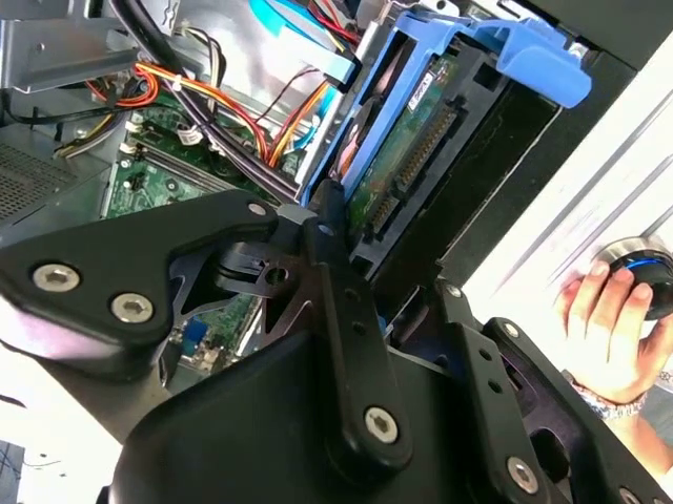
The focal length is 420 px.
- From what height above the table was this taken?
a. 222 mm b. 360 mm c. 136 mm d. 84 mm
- b
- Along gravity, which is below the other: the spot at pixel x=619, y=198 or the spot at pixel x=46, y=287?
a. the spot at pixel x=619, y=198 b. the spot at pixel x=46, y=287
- a
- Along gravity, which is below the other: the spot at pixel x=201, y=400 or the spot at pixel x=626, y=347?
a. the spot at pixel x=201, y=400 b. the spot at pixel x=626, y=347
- b
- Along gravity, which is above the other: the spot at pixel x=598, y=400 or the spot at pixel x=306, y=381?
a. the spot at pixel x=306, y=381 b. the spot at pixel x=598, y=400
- a
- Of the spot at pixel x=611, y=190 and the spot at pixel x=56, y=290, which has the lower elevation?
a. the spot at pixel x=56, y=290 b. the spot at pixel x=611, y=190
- b
